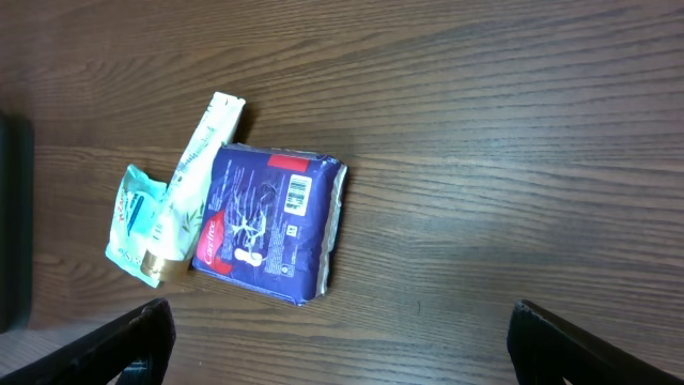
(1) Test item: indicate whether the teal packet at (141, 190) is located left or right of the gripper.
Solution: left
(2) How far forward until the jaws are level with the teal packet at (141, 190)? Report lengths in millimetres. No need to be exact. Digits only.
Solution: 293
(3) Need the left-right offset of the purple pack at (274, 198) wrt the fingertips. Report lengths in millimetres. No need to be exact.
Solution: 57 to the left
(4) how far in front of the tool tip is the purple pack at (274, 198), along the approach
Report lengths in millimetres. No need to be exact. Digits only.
Solution: 197
